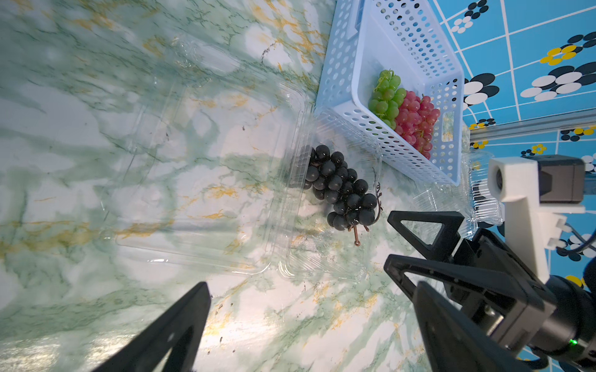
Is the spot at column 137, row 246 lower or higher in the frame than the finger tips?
higher
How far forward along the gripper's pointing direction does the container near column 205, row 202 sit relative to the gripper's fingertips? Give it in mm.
108 mm
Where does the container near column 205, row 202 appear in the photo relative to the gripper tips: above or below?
above
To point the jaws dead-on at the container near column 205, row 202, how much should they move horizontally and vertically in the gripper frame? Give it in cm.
left by 9.9 cm, down by 2.6 cm
